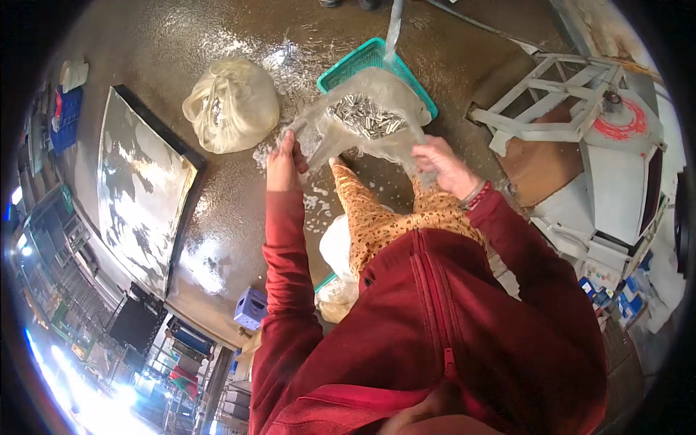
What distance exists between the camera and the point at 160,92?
0.90 metres

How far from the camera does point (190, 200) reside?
1.33 metres

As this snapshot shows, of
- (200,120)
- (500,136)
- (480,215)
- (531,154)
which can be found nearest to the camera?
(480,215)

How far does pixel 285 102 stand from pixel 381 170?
63.7 centimetres

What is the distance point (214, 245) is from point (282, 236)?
5.140ft

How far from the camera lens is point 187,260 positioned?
1.72 meters

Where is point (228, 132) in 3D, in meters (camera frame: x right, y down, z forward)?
(-0.649, -0.465, 0.958)

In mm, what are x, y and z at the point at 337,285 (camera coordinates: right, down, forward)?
(-105, 424, 1442)

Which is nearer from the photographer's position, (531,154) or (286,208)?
(286,208)

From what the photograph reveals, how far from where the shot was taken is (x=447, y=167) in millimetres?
301

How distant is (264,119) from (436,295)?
111.0 centimetres

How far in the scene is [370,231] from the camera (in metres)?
0.58

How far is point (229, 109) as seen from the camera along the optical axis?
84.9cm

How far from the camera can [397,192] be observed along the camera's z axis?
125.8 cm

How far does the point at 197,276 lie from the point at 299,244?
2.13 meters

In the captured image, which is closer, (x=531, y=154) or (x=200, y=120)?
(x=531, y=154)

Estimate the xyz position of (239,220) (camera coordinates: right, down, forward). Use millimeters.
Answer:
(-780, -9, 1390)

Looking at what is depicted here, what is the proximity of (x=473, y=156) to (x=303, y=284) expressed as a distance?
118.3 cm

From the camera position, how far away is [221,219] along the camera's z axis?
55.08 inches

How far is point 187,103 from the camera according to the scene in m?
0.84

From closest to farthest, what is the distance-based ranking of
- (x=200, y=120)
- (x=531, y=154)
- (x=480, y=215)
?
(x=480, y=215) → (x=531, y=154) → (x=200, y=120)

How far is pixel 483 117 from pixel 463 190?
2.849 feet

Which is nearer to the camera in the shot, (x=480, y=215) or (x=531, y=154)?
(x=480, y=215)
